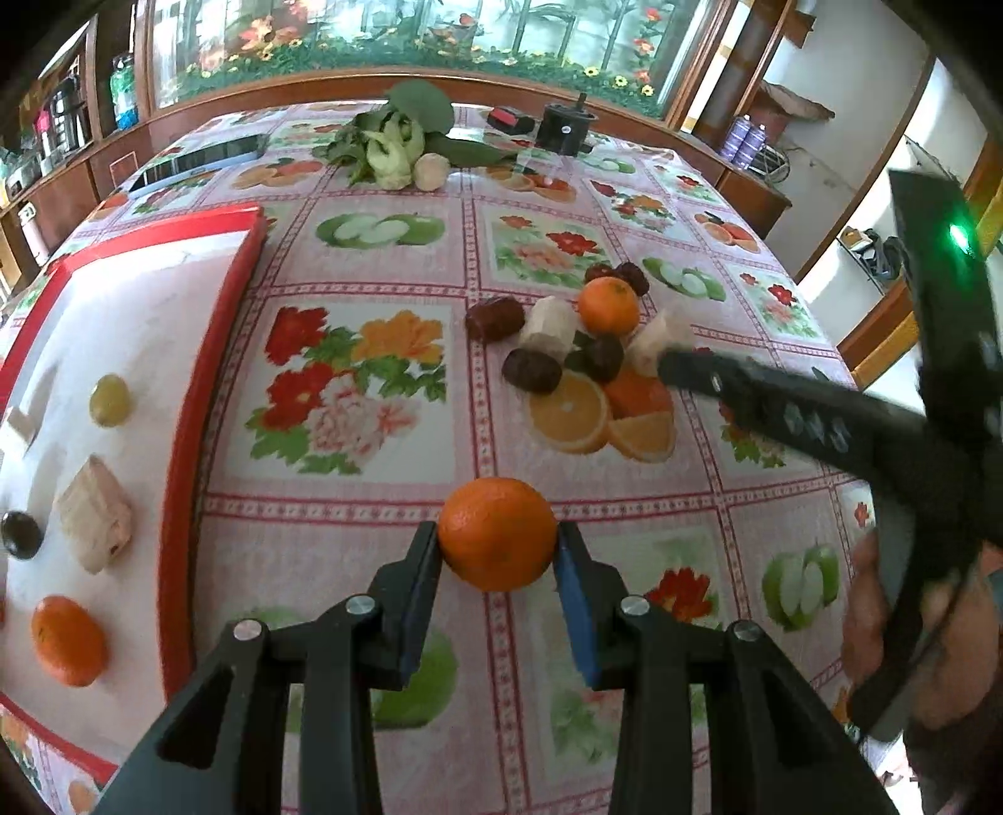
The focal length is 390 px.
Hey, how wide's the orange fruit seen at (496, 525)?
3.4 centimetres
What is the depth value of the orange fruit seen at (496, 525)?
10.1 centimetres
